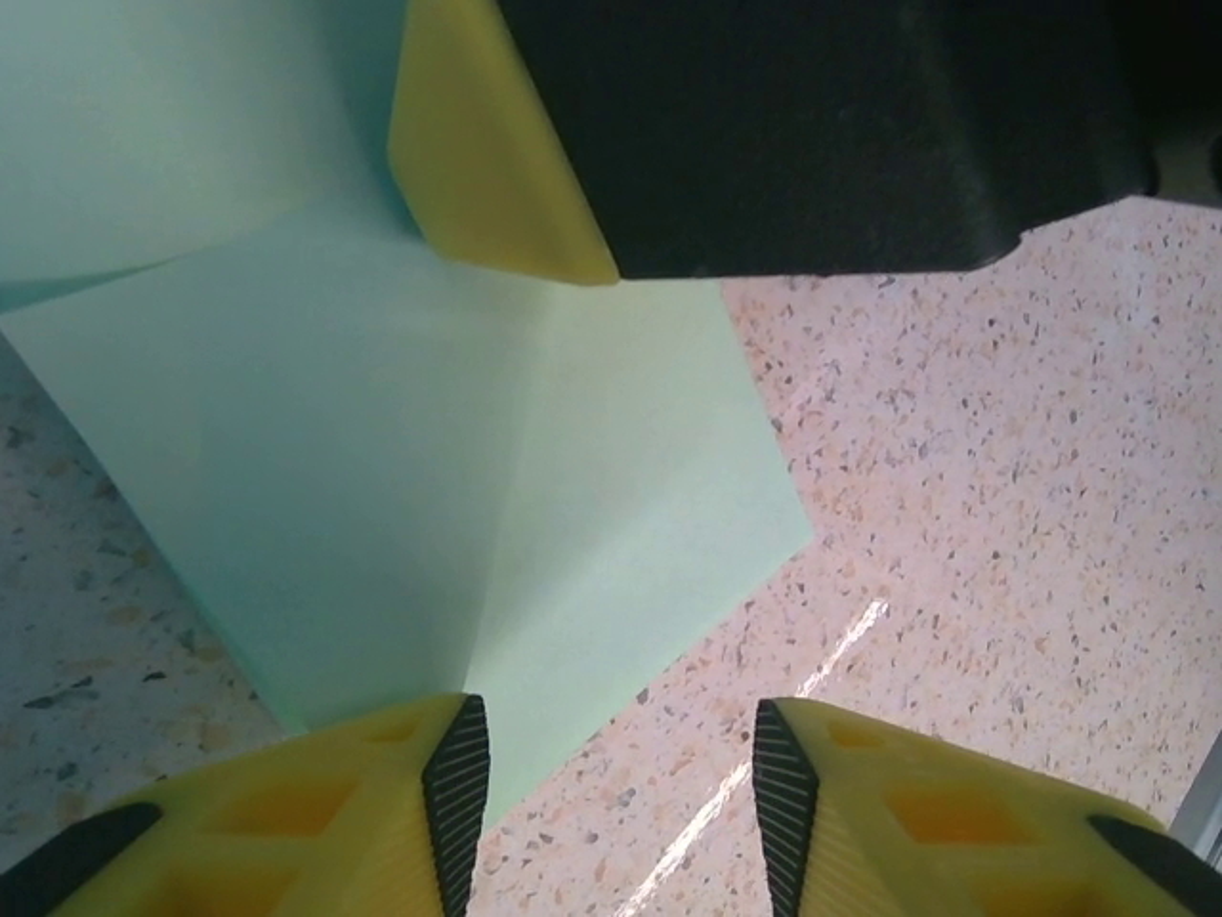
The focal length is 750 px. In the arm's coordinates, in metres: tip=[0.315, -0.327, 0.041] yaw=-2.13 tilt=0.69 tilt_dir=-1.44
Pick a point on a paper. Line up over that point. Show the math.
Paper: pixel (422, 476)
Spot straight below the gripper: (522, 664)
Gap right in the picture ≈ -0.015 m
Gap up in the picture ≈ 0.030 m
Picture right, in the arm's axes = (cos(yaw), sin(yaw)) = (cos(-2.13), sin(-2.13)) = (-0.531, -0.848)
Picture up, in the arm's axes = (-sin(yaw), cos(yaw)) = (0.848, -0.531)
Move = gap right * picture right + gap up * picture up = -0.015 * (-0.531, -0.848) + 0.030 * (0.848, -0.531) = (0.033, -0.003) m
Goal = tip + move = (0.315, -0.327) + (0.033, -0.003) = (0.348, -0.330) m
Length of the move = sqrt(0.033^2 + (-0.003)^2) = 0.033 m
Lined up to begin with (within 0.02 m)? 0.033 >= 0.02, so no
